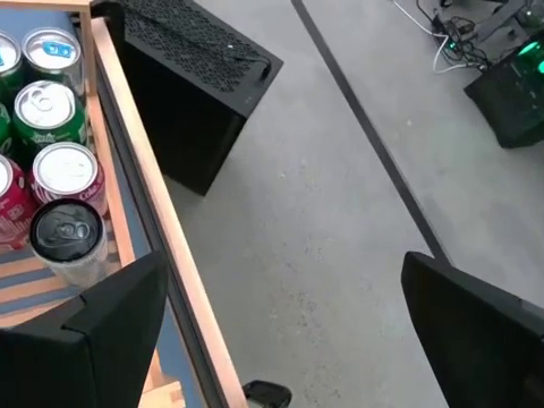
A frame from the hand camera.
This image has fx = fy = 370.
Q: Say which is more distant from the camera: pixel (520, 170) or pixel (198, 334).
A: Pixel (520, 170) is deeper.
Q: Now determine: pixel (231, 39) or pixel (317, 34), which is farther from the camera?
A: My answer is pixel (317, 34).
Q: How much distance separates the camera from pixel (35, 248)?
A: Close to 0.3 m.
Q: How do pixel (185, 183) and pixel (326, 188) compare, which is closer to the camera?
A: Should be pixel (185, 183).
